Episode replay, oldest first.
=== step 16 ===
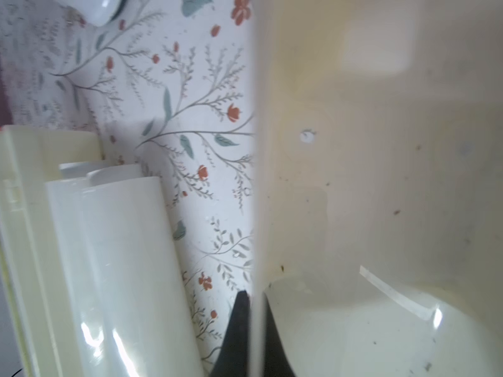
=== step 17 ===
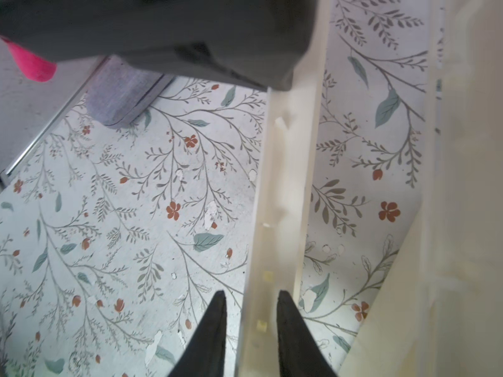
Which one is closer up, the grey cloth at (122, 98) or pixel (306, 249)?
pixel (306, 249)
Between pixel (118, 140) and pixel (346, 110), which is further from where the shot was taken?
pixel (118, 140)
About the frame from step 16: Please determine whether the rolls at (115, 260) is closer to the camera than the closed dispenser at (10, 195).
yes
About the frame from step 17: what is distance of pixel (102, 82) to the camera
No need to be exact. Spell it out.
two hundred forty-three millimetres
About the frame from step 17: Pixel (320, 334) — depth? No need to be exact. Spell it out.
one hundred seventy-four millimetres
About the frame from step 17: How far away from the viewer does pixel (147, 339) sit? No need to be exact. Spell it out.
two hundred six millimetres
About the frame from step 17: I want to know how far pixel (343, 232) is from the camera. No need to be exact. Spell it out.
one hundred eighty-six millimetres
